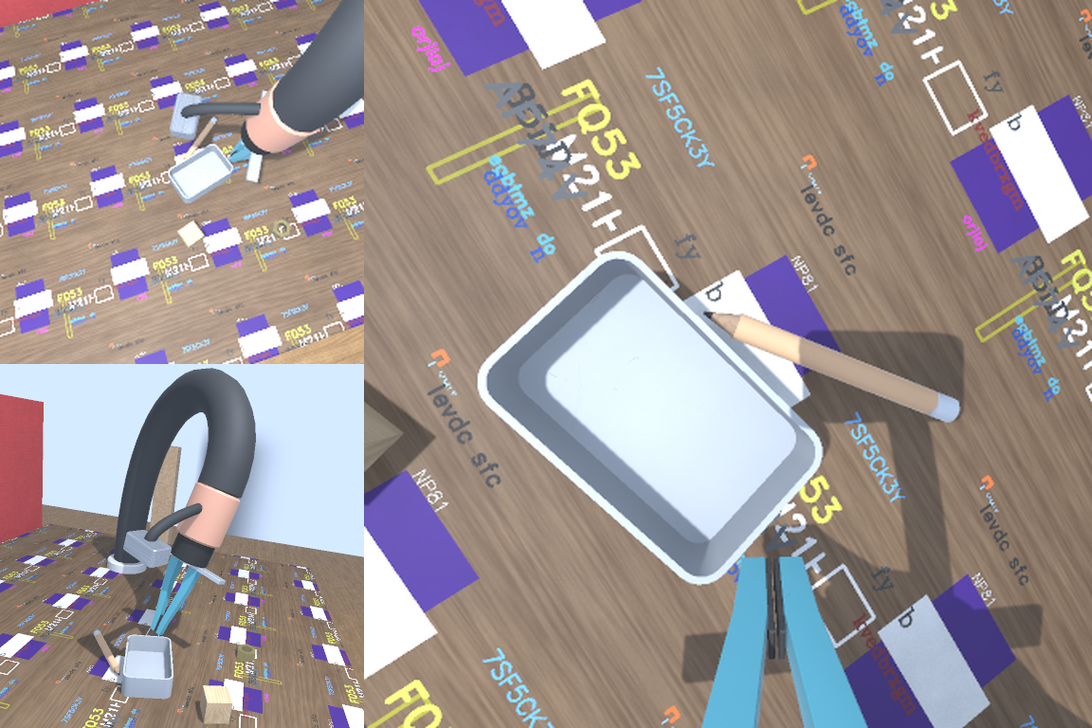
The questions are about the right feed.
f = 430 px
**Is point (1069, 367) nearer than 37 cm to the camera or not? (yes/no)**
yes

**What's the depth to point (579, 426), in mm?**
157 mm

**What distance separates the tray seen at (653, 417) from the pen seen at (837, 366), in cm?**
7.1 cm

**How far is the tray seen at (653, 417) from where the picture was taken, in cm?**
16.0 cm

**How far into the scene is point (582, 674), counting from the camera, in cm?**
16.2 cm

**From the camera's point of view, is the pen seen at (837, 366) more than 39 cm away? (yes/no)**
no

